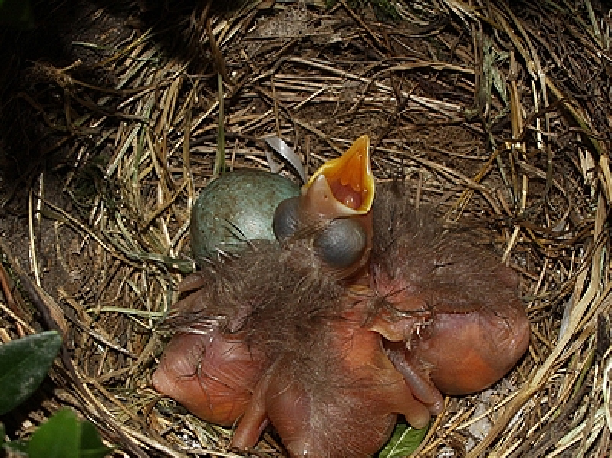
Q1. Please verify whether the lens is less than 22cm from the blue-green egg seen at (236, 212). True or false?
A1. false

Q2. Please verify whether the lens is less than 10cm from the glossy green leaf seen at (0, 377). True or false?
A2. false

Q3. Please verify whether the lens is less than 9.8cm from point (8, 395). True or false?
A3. false

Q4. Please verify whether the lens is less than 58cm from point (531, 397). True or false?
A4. true

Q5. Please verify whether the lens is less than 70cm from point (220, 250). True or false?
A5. true

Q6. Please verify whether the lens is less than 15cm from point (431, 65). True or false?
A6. false

